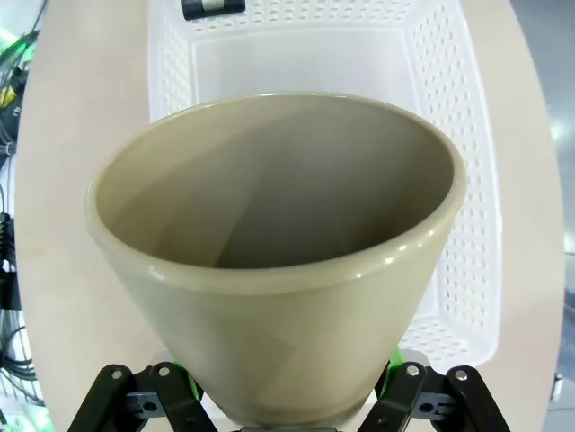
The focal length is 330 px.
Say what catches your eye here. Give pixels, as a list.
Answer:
- basket [467, 180]
- cup [279, 269]

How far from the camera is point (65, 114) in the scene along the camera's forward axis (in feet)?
0.820

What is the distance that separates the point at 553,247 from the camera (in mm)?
277

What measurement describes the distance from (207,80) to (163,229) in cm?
20.5

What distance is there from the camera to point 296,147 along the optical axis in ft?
0.366

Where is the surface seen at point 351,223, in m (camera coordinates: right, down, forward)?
(0.023, -0.001, 0.118)

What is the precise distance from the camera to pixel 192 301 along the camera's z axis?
5.2 cm

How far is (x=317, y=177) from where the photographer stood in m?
0.115

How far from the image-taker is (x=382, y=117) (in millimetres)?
96

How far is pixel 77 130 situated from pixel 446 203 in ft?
1.017

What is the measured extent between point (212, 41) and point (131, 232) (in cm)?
24.4

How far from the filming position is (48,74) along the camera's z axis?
0.815 feet

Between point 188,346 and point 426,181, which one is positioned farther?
point 426,181

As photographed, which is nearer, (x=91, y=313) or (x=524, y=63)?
(x=91, y=313)

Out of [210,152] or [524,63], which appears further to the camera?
[524,63]

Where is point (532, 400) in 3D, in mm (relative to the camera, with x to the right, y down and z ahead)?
(298, 211, 276)

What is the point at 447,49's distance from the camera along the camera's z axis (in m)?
0.195

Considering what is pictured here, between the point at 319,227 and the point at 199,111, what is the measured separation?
61 millimetres
